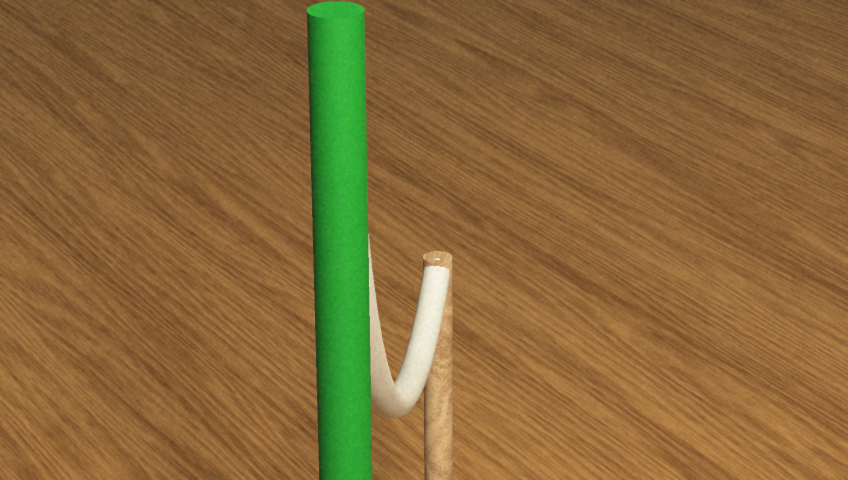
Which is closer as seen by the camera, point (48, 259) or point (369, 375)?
point (369, 375)

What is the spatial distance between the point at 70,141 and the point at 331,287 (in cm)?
95.8

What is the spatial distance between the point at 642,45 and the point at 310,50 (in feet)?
3.84

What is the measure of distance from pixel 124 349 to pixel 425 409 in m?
0.37

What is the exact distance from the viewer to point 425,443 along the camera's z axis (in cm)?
110.2

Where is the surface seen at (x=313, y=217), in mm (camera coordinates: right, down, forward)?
(-37, -8, 808)

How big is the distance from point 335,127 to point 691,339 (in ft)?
2.20

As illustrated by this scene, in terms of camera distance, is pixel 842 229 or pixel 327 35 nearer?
pixel 327 35

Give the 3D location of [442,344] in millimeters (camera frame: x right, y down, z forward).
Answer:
(8, 47, 1078)

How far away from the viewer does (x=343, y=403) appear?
2.717 ft

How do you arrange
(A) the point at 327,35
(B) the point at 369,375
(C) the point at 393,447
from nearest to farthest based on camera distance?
(A) the point at 327,35
(B) the point at 369,375
(C) the point at 393,447

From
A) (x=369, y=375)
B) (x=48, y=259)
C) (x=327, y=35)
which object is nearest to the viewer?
(x=327, y=35)

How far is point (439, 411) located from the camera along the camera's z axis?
42.95 inches

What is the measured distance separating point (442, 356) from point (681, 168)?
63.3 cm

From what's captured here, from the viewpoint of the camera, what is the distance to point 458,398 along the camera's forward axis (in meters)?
1.36

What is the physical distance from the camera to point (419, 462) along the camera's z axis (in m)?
1.29

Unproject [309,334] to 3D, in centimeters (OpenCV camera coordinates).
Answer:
(-6.8, 5.6, 143.6)

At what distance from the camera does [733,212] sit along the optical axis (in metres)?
1.61

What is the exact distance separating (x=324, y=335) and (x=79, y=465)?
0.50 meters

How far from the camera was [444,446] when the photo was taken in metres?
1.10

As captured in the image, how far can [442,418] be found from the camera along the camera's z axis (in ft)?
3.58

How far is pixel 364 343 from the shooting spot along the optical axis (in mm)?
824

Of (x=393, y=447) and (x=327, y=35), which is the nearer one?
(x=327, y=35)
